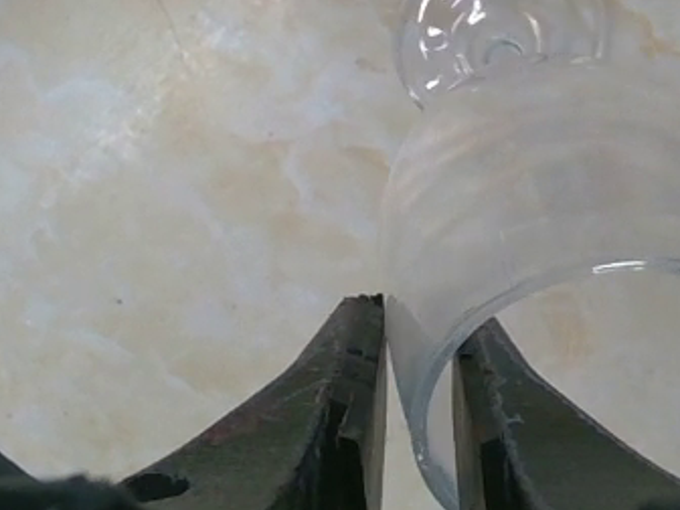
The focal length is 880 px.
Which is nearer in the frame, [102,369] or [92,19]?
[92,19]

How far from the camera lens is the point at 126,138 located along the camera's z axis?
298mm

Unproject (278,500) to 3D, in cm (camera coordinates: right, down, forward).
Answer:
(-0.4, 1.8, 6.7)

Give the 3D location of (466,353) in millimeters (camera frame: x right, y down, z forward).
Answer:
(17, 13, 117)

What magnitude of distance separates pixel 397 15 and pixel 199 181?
87 mm

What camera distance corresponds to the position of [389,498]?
350 millimetres

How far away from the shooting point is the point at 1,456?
13.79 inches

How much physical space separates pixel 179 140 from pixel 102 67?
3.3cm

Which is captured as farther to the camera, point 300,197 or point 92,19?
point 300,197

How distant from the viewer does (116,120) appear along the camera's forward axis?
0.970 ft

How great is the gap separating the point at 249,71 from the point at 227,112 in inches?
0.62

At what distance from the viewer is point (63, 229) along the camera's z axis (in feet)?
1.022

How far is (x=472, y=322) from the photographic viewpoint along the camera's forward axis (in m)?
0.125

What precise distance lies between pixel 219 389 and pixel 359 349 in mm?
226

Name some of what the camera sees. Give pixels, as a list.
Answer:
- clear wine glass [547, 173]

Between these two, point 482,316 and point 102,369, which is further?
point 102,369

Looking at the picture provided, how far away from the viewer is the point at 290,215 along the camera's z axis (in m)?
0.306

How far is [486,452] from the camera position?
8.4cm
